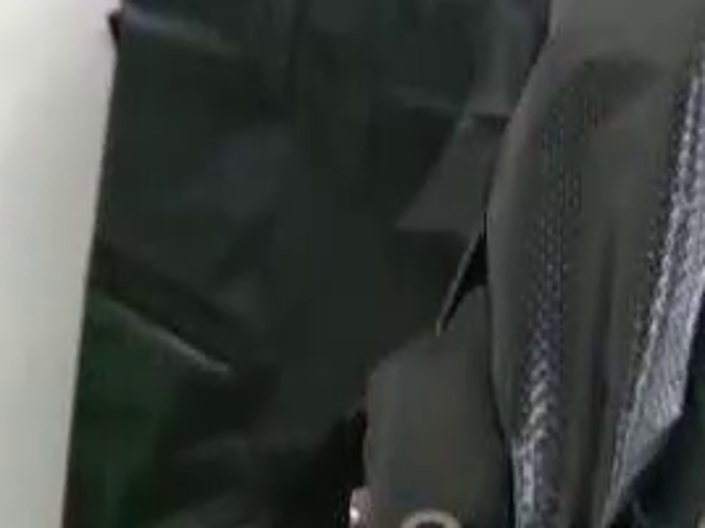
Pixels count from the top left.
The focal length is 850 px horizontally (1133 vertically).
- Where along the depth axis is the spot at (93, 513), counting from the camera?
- I'd say 37.9 cm.
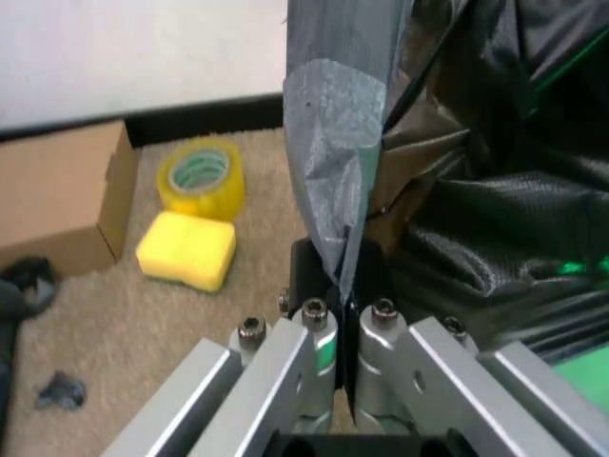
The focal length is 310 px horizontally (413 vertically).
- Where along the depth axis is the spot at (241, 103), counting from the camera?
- I'd say 53.8 cm.
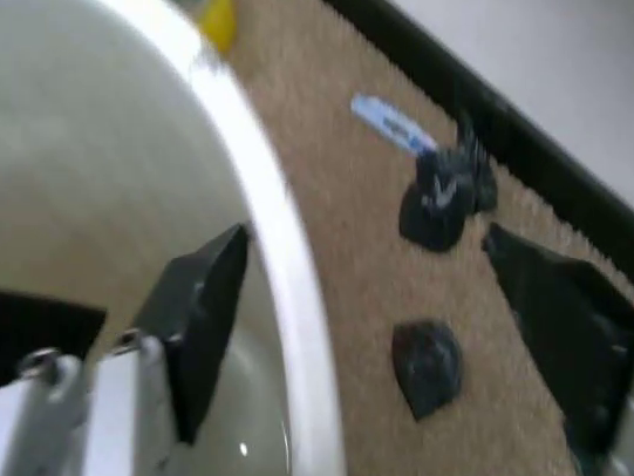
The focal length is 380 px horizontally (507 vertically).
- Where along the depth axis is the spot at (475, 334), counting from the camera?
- I'd say 33.9 cm.
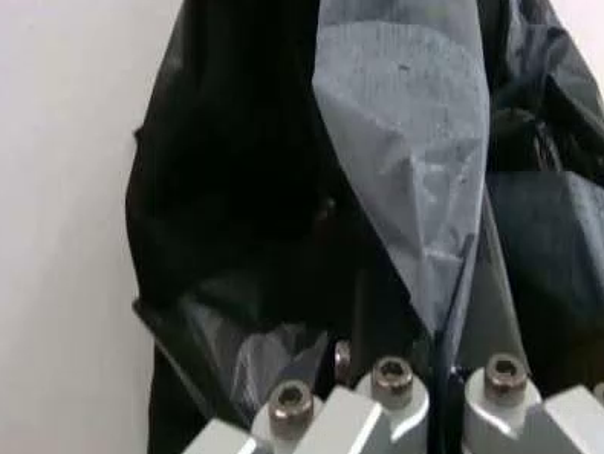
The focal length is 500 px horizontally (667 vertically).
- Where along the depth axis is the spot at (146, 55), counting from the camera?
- I'd say 24.6 cm.
